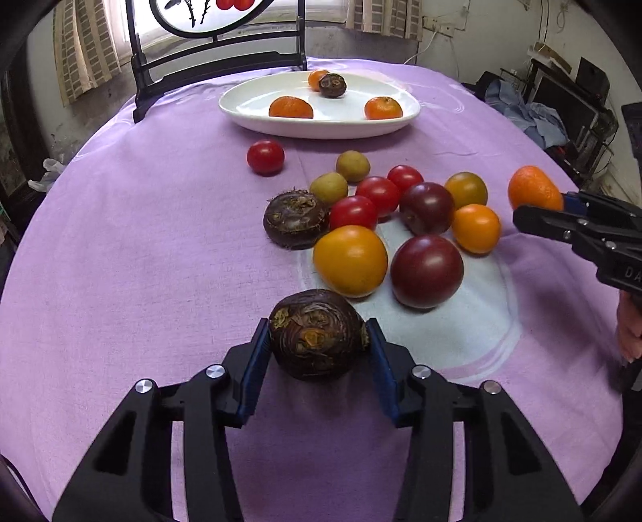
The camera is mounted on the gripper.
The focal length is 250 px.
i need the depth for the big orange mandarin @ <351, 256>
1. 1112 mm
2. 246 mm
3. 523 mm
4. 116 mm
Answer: 4.
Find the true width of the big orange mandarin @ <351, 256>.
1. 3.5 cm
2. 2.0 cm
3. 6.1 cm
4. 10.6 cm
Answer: 1.
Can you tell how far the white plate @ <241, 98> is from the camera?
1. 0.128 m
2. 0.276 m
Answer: 2.
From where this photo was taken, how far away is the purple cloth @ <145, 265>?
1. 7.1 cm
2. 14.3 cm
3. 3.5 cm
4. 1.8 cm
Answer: 2.
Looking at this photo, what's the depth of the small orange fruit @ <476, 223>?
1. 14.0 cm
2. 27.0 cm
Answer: 1.
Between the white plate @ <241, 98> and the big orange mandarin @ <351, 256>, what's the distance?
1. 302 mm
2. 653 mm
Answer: 1.
